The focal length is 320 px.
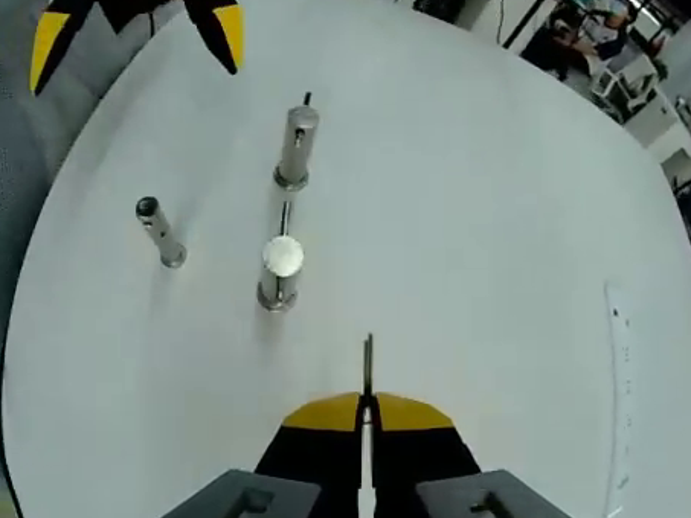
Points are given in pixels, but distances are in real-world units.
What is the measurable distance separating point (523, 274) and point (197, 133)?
303 mm

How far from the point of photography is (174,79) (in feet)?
0.802

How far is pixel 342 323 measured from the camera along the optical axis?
0.204 m

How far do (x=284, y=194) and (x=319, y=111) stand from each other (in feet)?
0.311

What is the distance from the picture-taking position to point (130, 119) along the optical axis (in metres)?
0.218

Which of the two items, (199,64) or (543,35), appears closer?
(199,64)

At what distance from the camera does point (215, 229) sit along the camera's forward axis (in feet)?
0.673

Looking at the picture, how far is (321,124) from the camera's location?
0.261m

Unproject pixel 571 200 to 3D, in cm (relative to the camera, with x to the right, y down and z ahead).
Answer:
(27.6, -7.1, 32.3)

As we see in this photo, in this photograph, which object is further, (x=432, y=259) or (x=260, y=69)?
(x=260, y=69)

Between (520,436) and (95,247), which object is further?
(520,436)

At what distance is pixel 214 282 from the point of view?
0.631ft

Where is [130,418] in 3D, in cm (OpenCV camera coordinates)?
(-13.0, 9.7, 14.7)

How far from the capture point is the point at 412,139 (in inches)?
11.06

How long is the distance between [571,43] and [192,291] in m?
2.440

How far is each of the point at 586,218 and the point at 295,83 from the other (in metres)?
0.372

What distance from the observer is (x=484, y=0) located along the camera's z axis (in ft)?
4.407
